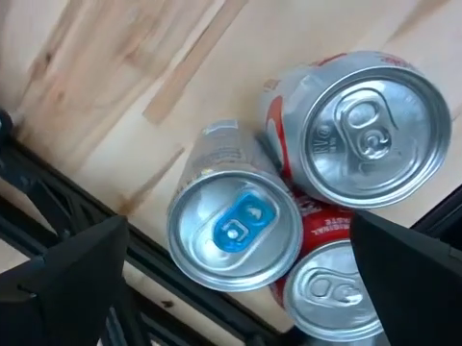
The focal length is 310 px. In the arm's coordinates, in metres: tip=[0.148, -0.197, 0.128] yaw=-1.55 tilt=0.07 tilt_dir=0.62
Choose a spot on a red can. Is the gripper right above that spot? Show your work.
Red can: pixel (336, 287)
Spot straight below the gripper: (230, 218)
Gap right in the image ≈ 0.047 m
Gap up in the image ≈ -0.038 m
Image right, in the arm's axes = (cos(yaw), sin(yaw)) = (cos(-1.55), sin(-1.55)) = (0.021, -1.000)
Image up, in the arm's axes = (-sin(yaw), cos(yaw)) = (1.000, 0.021)
Move = gap right × image right + gap up × image up = 0.047 × (0.021, -1.000) + (-0.038) × (1.000, 0.021) = (-0.037, -0.048) m
Goal = tip + move = (0.148, -0.197) + (-0.037, -0.048) = (0.111, -0.245) m
Distance to move = √((-0.037)² + (-0.048)²) = 0.061 m
Lined up (within 0.02 m)? 0.061 ≥ 0.02, so no
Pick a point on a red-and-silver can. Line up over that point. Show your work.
Red-and-silver can: pixel (371, 130)
Spot straight below the gripper: (230, 218)
Gap right in the image ≈ 0.053 m
Gap up in the image ≈ 0.032 m
Image right, in the arm's axes = (cos(yaw), sin(yaw)) = (cos(-1.55), sin(-1.55)) = (0.021, -1.000)
Image up, in the arm's axes = (-sin(yaw), cos(yaw)) = (1.000, 0.021)
Move = gap right × image right + gap up × image up = 0.053 × (0.021, -1.000) + 0.032 × (1.000, 0.021) = (0.033, -0.052) m
Goal = tip + move = (0.148, -0.197) + (0.033, -0.052) = (0.181, -0.249) m
Distance to move = √(0.033² + (-0.052)²) = 0.062 m
Lined up to begin with (within 0.02 m)? 0.062 ≥ 0.02, so no
